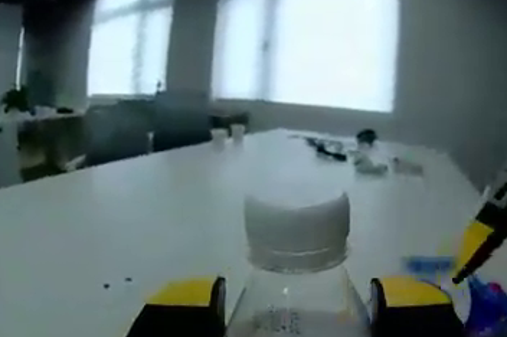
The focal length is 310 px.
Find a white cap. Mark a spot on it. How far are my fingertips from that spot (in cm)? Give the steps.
Where the fingertips would meet: pixel (280, 267), depth ≈ 12.4 cm
White cap: pixel (295, 234), depth ≈ 8.3 cm
Forward = object depth − fingertip depth = 8.3 − 12.4 = -4.1 cm
Right of the fingertips ≈ 0.5 cm
Down from the fingertips ≈ -2.7 cm
Distance = √(forward² + right² + down²) = √((-4.1)² + 0.5² + (-2.7)²) = 4.9 cm
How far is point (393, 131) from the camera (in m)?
2.388
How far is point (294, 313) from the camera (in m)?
0.080
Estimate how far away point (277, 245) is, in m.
0.085
